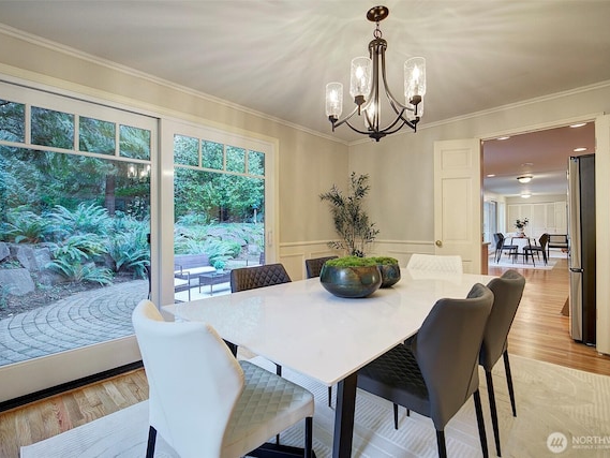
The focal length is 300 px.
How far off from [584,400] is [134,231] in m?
3.51

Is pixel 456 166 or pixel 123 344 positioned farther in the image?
pixel 456 166

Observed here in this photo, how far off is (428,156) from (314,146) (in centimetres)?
151

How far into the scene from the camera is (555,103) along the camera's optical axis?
3.07 meters

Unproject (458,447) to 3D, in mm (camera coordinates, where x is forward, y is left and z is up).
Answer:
(1543, -777, -1110)

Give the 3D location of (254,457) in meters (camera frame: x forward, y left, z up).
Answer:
(1.45, 0.24, -1.09)

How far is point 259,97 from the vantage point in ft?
10.0

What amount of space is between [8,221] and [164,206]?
1.02m

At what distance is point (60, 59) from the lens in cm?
216

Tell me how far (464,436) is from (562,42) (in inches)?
105

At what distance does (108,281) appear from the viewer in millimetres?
2485

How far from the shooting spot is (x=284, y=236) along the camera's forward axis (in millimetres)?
3779

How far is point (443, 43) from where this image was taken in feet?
7.05

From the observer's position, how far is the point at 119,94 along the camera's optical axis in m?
2.44

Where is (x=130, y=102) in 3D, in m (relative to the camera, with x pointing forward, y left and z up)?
(2.49, 1.45, 1.05)

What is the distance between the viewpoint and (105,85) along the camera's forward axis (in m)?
2.38

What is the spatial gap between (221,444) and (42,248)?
2107 millimetres

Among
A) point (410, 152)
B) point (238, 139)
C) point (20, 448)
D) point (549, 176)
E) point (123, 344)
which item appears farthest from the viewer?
point (549, 176)

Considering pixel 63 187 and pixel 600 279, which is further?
pixel 600 279

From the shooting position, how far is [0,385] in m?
1.93

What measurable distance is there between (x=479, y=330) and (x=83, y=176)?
277cm

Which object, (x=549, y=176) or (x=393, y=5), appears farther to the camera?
(x=549, y=176)

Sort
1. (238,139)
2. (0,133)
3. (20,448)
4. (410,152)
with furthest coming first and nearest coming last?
(410,152)
(238,139)
(0,133)
(20,448)
